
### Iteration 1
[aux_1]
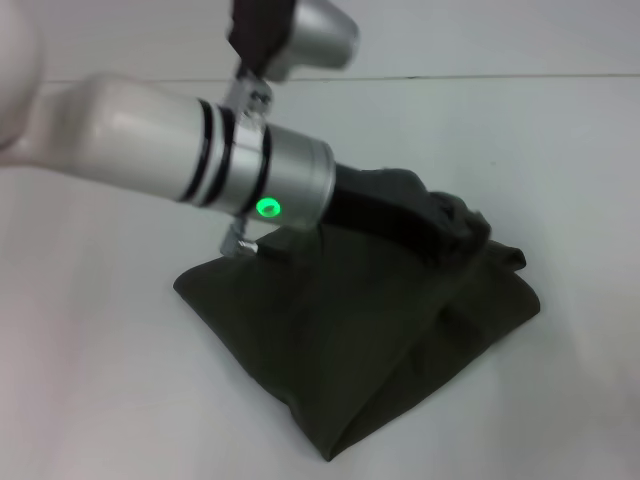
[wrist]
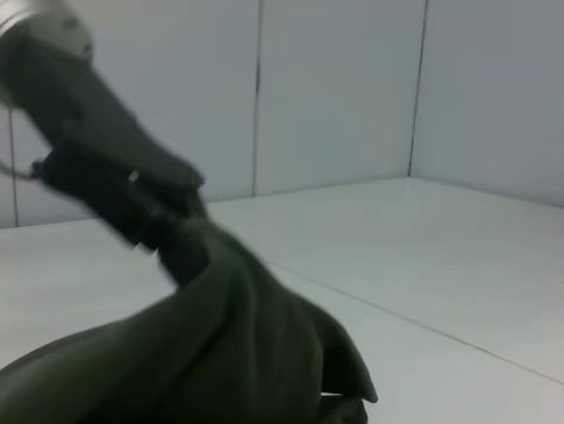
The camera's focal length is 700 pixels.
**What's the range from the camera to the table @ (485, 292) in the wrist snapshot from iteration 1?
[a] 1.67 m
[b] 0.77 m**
[b] 0.77 m

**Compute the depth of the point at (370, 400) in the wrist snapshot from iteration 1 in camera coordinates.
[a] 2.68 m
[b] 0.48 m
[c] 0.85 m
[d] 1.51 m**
[b] 0.48 m


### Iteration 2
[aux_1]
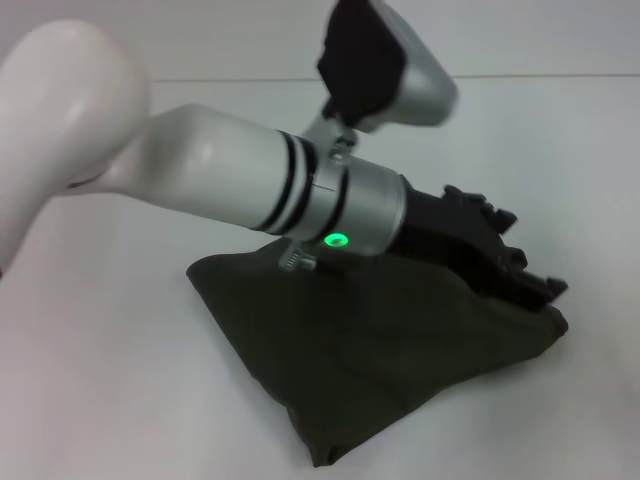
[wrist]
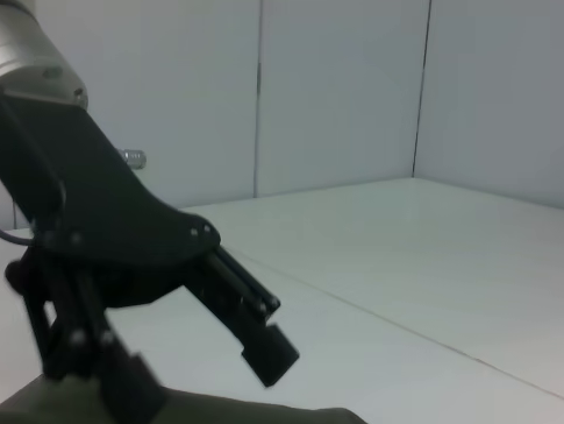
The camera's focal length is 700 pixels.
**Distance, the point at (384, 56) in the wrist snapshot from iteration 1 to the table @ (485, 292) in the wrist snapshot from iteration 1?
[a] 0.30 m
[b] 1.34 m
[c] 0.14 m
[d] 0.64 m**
[d] 0.64 m

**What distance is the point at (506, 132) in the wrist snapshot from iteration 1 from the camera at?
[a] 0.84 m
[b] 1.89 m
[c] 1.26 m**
[c] 1.26 m

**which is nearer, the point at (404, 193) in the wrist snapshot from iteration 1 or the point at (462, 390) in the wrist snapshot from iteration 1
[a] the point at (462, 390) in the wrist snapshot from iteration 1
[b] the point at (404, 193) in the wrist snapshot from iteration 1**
[a] the point at (462, 390) in the wrist snapshot from iteration 1

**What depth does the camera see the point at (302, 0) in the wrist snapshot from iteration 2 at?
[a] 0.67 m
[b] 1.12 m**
[b] 1.12 m

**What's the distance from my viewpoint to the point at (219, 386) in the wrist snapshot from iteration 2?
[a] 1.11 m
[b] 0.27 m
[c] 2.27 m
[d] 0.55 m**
[d] 0.55 m

